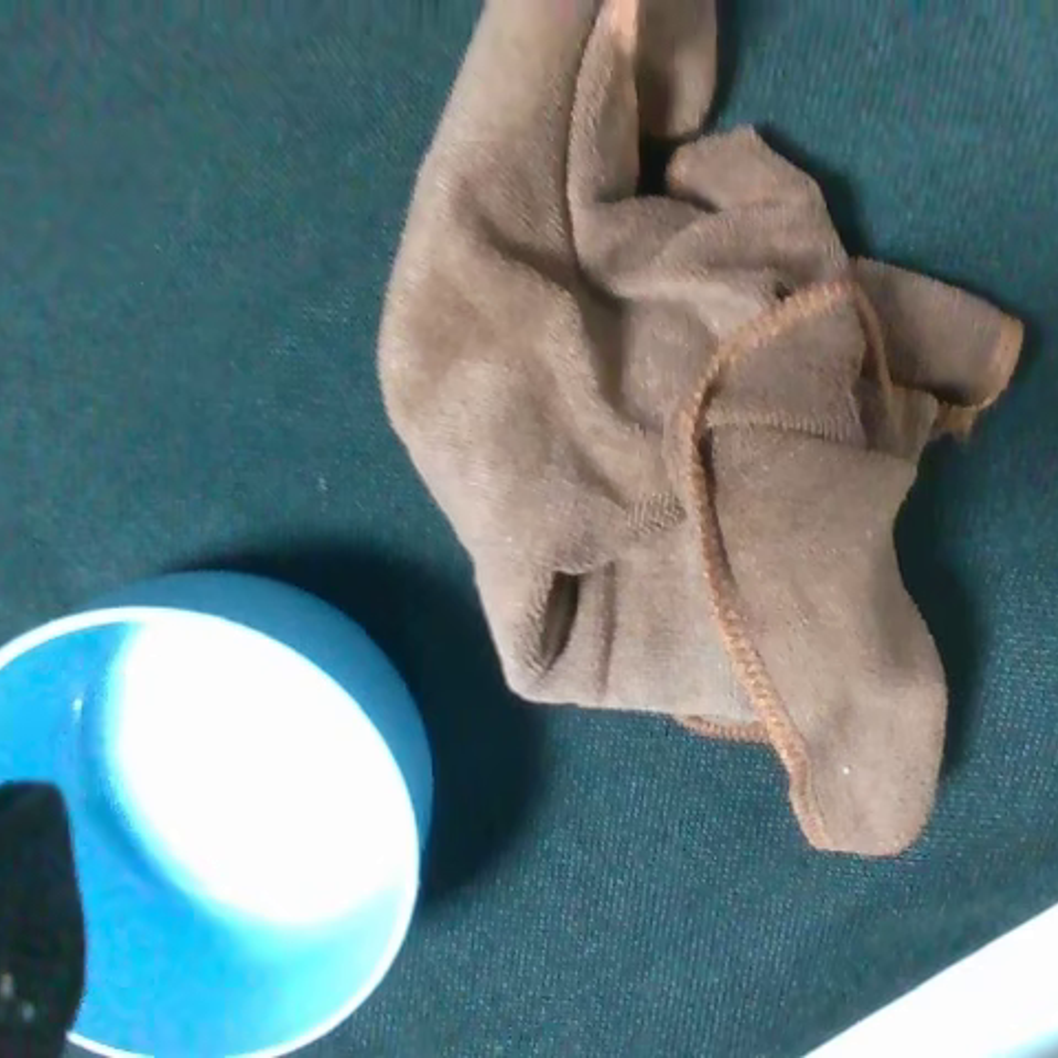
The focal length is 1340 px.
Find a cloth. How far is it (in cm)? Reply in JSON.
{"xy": [691, 417], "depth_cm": 26.8}
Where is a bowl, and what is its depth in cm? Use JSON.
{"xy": [170, 838], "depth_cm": 36.3}
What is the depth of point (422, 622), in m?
0.35
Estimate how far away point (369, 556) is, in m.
0.35
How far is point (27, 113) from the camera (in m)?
0.32
